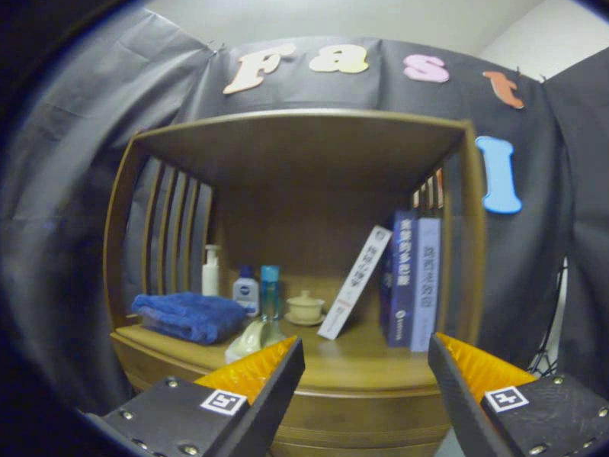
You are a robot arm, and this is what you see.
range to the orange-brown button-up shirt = Can't see any orange-brown button-up shirt
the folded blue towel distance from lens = 34 cm
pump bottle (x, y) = [209, 271]
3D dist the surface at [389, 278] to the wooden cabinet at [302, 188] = 36 cm
